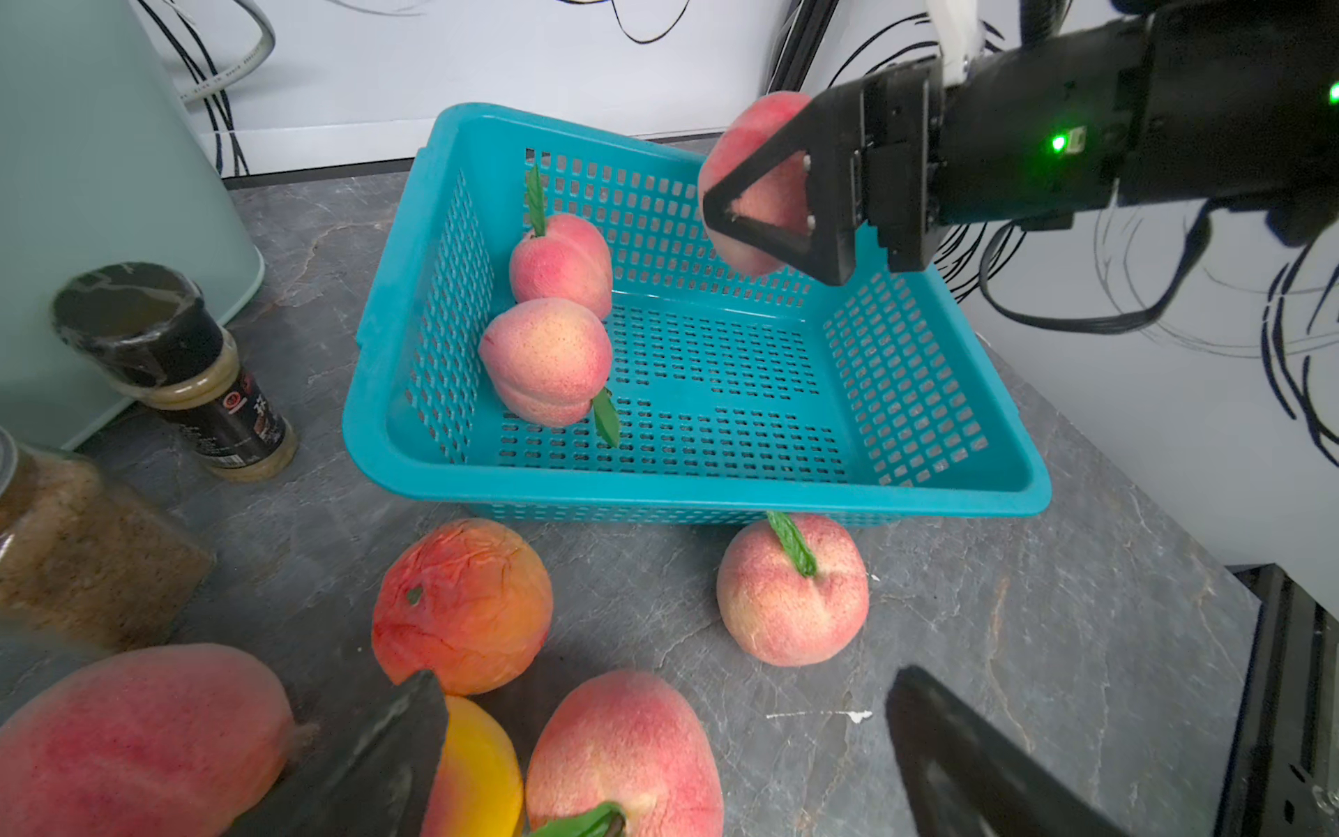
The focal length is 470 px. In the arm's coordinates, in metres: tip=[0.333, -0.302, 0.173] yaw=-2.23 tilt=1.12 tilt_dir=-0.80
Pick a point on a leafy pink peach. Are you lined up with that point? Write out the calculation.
Leafy pink peach: at (793, 591)
Where the gripper would land if lowered straight down: (589, 734)
Offset right in the image ~ 0.094 m
Offset up in the image ~ 0.058 m
Image right, in the arm's axes = (cos(yaw), sin(yaw)) = (cos(-2.23), sin(-2.23)) = (-0.612, -0.790)
Image up, in the arm's axes = (-sin(yaw), cos(yaw)) = (0.790, -0.612)
Move = offset right * image right + offset up * image up = 0.094 * (-0.612, -0.790) + 0.058 * (0.790, -0.612) = (-0.012, -0.110) m
Target = tip + move = (0.333, -0.302) + (-0.012, -0.110) = (0.321, -0.412) m
Distance to move = sqrt((-0.012)**2 + (-0.110)**2) = 0.111 m
Lined up (within 0.02 m)? 0.111 >= 0.02, so no
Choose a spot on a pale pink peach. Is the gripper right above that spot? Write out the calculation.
Pale pink peach: at (626, 754)
Where the gripper would land if lowered straight down: (589, 734)
Offset right in the image ~ 0.014 m
Offset up in the image ~ -0.005 m
Image right, in the arm's axes = (cos(yaw), sin(yaw)) = (cos(-2.23), sin(-2.23)) = (-0.612, -0.790)
Image up, in the arm's axes = (-sin(yaw), cos(yaw)) = (0.790, -0.612)
Move = offset right * image right + offset up * image up = 0.014 * (-0.612, -0.790) + (-0.005) * (0.790, -0.612) = (-0.013, -0.008) m
Target = tip + move = (0.333, -0.302) + (-0.013, -0.008) = (0.320, -0.310) m
Distance to move = sqrt((-0.013)**2 + (-0.008)**2) = 0.015 m
Lined up (within 0.02 m)? 0.015 < 0.02, so yes
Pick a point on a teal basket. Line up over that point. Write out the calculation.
Teal basket: at (695, 500)
Where the gripper would land if lowered straight down: (589, 734)
Offset right in the image ~ 0.032 m
Offset up in the image ~ 0.075 m
Image right, in the arm's axes = (cos(yaw), sin(yaw)) = (cos(-2.23), sin(-2.23)) = (-0.612, -0.790)
Image up, in the arm's axes = (-sin(yaw), cos(yaw)) = (0.790, -0.612)
Move = offset right * image right + offset up * image up = 0.032 * (-0.612, -0.790) + 0.075 * (0.790, -0.612) = (0.040, -0.071) m
Target = tip + move = (0.333, -0.302) + (0.040, -0.071) = (0.373, -0.373) m
Distance to move = sqrt(0.040**2 + (-0.071)**2) = 0.081 m
Lined up to begin with (within 0.02 m)? 0.081 >= 0.02, so no
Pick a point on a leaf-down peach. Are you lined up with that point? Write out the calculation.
Leaf-down peach: at (547, 358)
Where the gripper would land if lowered straight down: (589, 734)
Offset right in the image ~ -0.039 m
Offset up in the image ~ 0.163 m
Image right, in the arm's axes = (cos(yaw), sin(yaw)) = (cos(-2.23), sin(-2.23)) = (-0.612, -0.790)
Image up, in the arm's axes = (-sin(yaw), cos(yaw)) = (0.790, -0.612)
Move = offset right * image right + offset up * image up = -0.039 * (-0.612, -0.790) + 0.163 * (0.790, -0.612) = (0.153, -0.069) m
Target = tip + move = (0.333, -0.302) + (0.153, -0.069) = (0.486, -0.371) m
Distance to move = sqrt(0.153**2 + (-0.069)**2) = 0.168 m
Lined up (within 0.02 m)? 0.168 >= 0.02, so no
